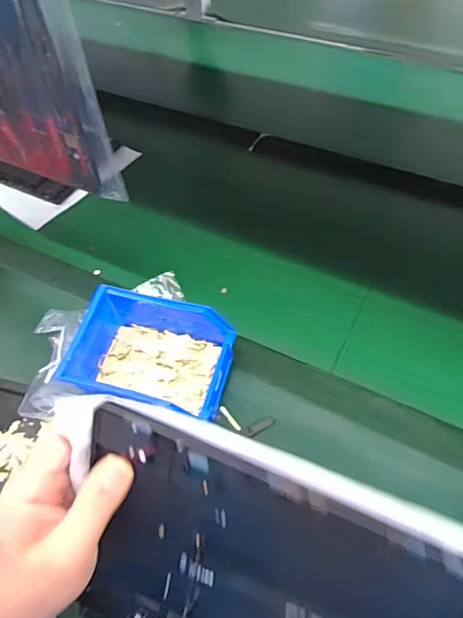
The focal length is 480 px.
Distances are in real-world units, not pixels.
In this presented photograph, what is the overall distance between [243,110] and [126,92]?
0.311 meters

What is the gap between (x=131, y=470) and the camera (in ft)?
0.748

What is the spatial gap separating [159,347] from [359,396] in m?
0.210

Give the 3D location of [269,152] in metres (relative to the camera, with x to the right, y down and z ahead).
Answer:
(0.095, -0.389, 1.198)

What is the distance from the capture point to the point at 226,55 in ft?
3.801

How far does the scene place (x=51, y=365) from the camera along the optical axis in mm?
482

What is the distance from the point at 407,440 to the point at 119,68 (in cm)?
98.3

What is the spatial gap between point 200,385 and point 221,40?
95.7cm

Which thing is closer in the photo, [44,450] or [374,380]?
[44,450]

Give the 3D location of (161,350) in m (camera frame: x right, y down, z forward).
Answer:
(-0.074, 0.044, 0.500)

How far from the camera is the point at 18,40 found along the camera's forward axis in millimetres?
347

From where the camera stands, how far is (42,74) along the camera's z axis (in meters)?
0.368

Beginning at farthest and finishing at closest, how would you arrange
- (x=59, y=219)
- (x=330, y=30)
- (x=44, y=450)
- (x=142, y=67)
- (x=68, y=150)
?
(x=330, y=30) > (x=142, y=67) > (x=59, y=219) > (x=68, y=150) > (x=44, y=450)

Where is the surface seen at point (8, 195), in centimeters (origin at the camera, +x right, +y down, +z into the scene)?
(-45.8, -23.1, 98.2)

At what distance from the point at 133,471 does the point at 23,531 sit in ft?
0.195

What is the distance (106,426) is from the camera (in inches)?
8.71

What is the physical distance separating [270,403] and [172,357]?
112mm

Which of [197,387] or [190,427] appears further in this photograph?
[197,387]

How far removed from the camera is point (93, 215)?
0.701 metres

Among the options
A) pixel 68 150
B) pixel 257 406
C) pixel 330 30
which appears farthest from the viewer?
pixel 330 30

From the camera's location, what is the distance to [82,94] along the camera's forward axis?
371 millimetres

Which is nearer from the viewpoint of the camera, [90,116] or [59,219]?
[90,116]

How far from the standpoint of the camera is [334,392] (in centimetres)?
47.2
